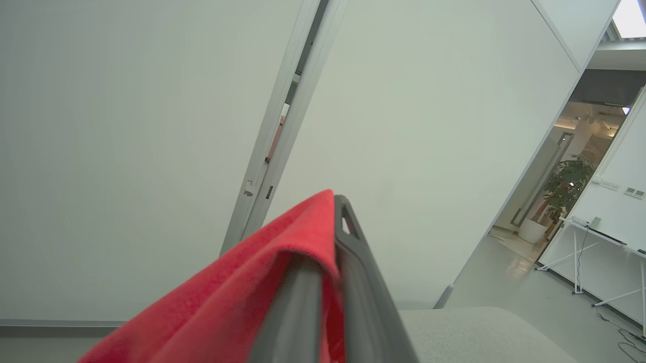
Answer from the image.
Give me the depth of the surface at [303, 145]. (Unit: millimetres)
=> 596
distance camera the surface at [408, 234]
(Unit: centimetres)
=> 86.8
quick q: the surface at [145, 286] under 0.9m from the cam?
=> Yes
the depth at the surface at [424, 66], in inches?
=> 24.8
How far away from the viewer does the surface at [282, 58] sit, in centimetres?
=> 50.2
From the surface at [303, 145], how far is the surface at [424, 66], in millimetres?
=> 375
